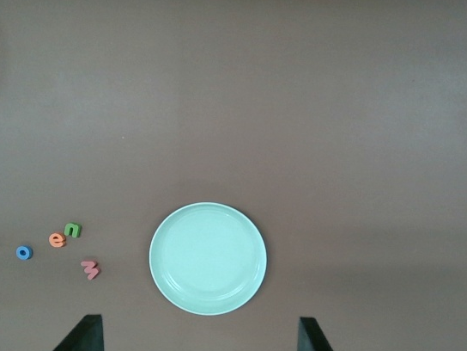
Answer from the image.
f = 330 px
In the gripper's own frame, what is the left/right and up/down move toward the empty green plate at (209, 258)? left by 1.4cm, down by 8.4cm
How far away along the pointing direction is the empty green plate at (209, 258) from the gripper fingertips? 41.0cm
